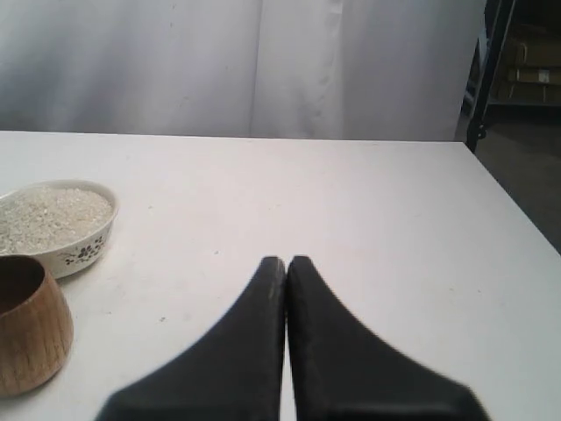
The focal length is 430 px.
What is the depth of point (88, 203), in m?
0.415
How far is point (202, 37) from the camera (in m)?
0.784
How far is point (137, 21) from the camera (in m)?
0.780
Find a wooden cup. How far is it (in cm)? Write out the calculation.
Position in the image: (36, 319)
Edges: (36, 260), (36, 386)
Size in pixels = 386 - 260 = 126 px
Actual size ≈ 8.3 cm
Depth = focal length · actual size / size in pixels = 430 · 8.3 / 126 = 28.3 cm
